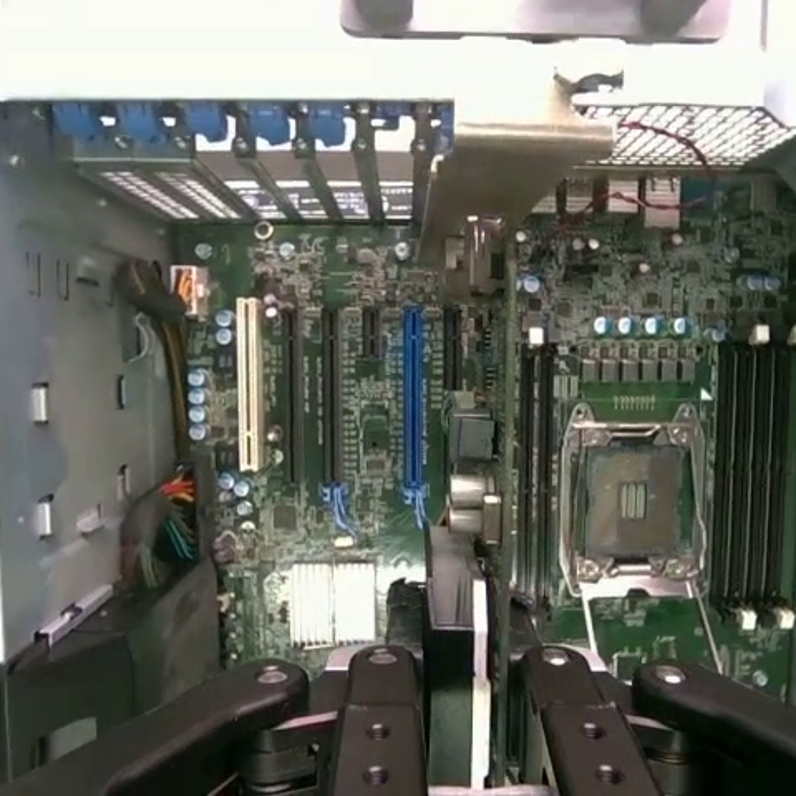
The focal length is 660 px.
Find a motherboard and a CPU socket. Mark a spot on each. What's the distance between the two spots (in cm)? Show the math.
Motherboard: at (354, 372), depth ≈ 33.5 cm
CPU socket: at (630, 476), depth ≈ 34.1 cm
Difference in the image plane ≈ 15.4 cm
Depth difference = 34.1 - 33.5 = 0.6 cm
Straight-line distance = sqrt(difference in the image plane^2 + depth difference^2) = sqrt(15.4^2 + 0.6^2) = 15.4 cm
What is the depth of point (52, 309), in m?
0.223
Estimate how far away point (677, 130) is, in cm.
22.4
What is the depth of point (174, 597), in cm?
27.0
